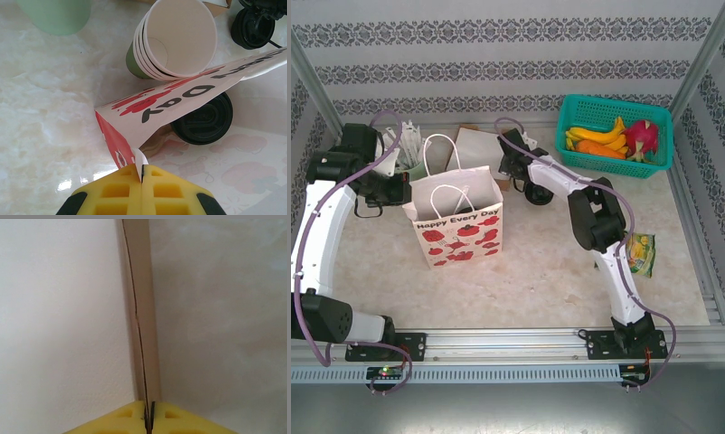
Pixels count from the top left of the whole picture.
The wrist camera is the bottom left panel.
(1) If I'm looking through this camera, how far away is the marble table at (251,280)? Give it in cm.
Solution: 12.4 centimeters
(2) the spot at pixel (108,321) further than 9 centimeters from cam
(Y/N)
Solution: Y
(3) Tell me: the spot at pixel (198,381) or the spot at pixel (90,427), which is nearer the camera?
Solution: the spot at pixel (90,427)
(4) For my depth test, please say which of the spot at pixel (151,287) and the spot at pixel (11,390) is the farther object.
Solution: the spot at pixel (11,390)
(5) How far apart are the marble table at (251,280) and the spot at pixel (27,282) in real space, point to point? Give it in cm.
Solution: 13.9 centimeters
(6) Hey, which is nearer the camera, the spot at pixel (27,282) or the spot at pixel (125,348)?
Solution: the spot at pixel (125,348)
